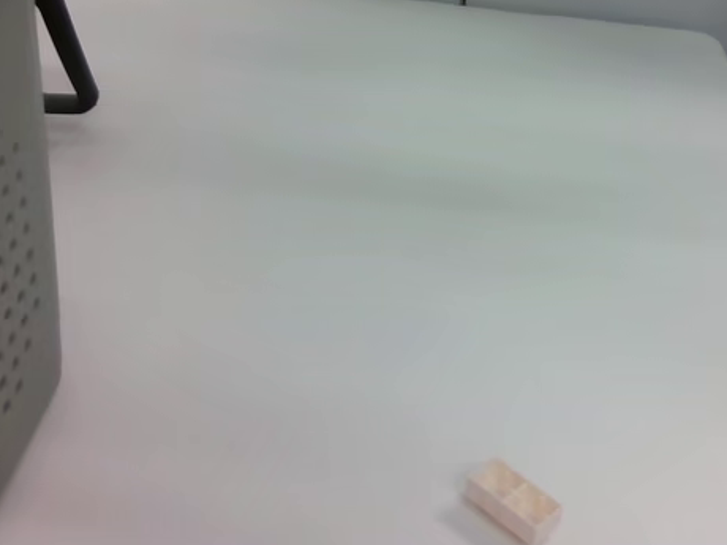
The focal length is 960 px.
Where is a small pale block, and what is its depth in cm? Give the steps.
Location: (500, 492)
Edges: (476, 473), (551, 530)
Size in pixels = sqrt((551 - 476)^2 + (530 - 473)^2) = 94 px
Real size: about 3.2 cm
Depth = focal length * real size / size in pixels = 960 * 3.2 / 94 = 32.7 cm
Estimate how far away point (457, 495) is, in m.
0.35
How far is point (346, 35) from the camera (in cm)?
74.8
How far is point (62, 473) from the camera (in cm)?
34.2
